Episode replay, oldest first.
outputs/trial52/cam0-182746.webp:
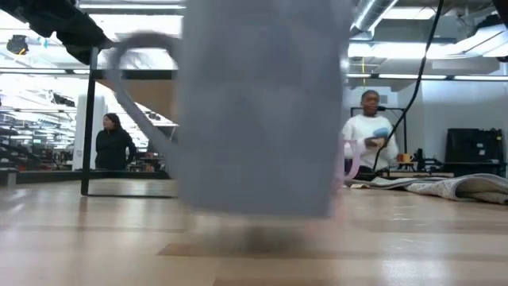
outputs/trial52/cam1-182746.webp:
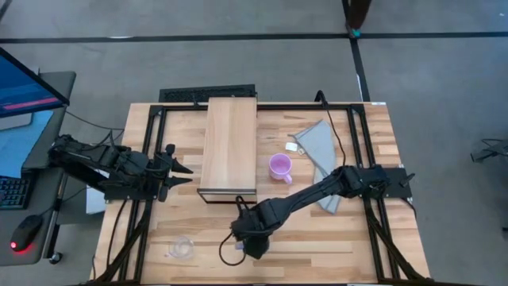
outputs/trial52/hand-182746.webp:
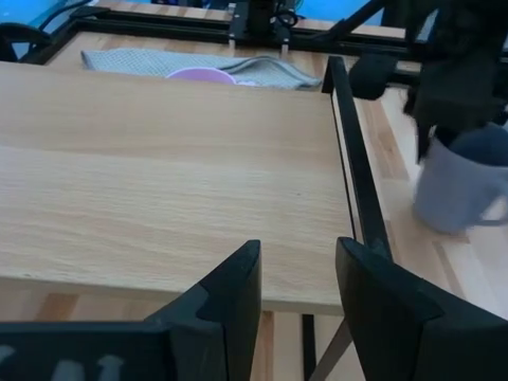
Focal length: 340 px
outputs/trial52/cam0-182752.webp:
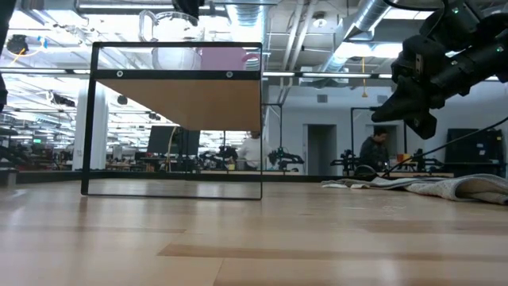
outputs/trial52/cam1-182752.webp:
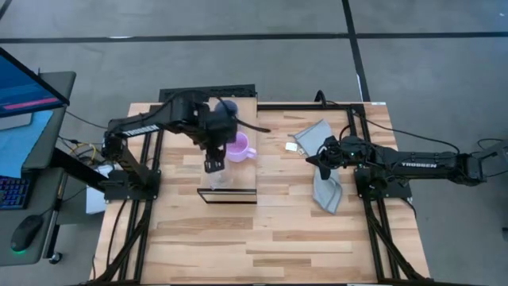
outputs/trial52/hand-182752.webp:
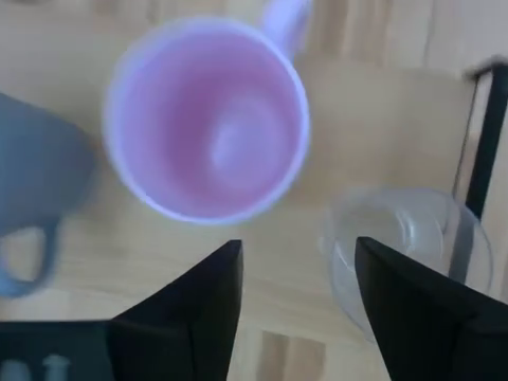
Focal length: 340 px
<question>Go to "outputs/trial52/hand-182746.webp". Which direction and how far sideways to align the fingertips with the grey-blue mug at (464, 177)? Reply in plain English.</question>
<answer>The TCP must translate sideways to align with the grey-blue mug at (464, 177), by 187 mm to the right.</answer>
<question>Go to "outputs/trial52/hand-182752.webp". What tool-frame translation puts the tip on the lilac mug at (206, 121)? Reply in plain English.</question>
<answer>To land the fingertips on the lilac mug at (206, 121), translate the gripper 49 mm to the left, 24 mm up and 128 mm forward.</answer>
